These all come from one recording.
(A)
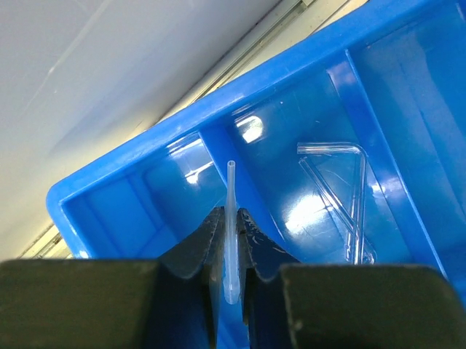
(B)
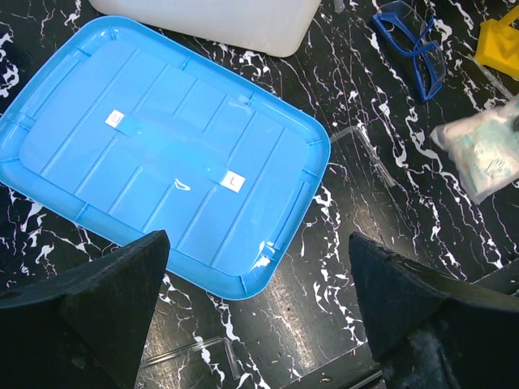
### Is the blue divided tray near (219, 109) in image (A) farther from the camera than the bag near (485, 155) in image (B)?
No.

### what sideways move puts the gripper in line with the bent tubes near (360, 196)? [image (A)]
92 mm right.

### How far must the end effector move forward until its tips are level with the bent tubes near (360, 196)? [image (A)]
Around 39 mm.

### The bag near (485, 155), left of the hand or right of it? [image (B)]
Right.

